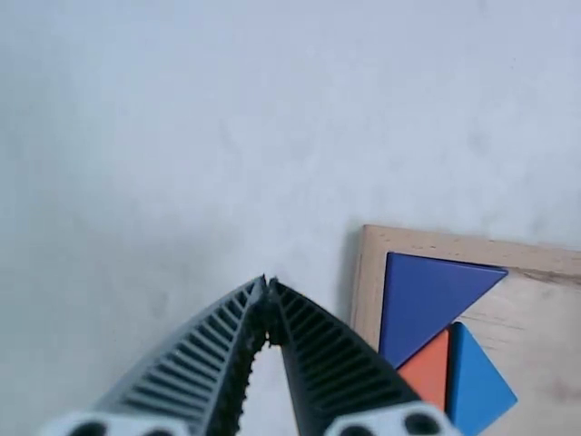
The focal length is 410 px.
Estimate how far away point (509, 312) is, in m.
0.150
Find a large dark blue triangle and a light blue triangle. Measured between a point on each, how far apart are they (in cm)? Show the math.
Large dark blue triangle: pixel (428, 291), depth ≈ 14.2 cm
Light blue triangle: pixel (481, 395), depth ≈ 13.9 cm
Difference across the image ≈ 3.9 cm
Depth difference = 14.2 - 13.9 = 0.3 cm
Distance = sqrt(difference across the image^2 + depth difference^2) = sqrt(3.9^2 + 0.3^2) = 3.9 cm
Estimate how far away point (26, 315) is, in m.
0.143
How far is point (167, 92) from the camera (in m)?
0.154
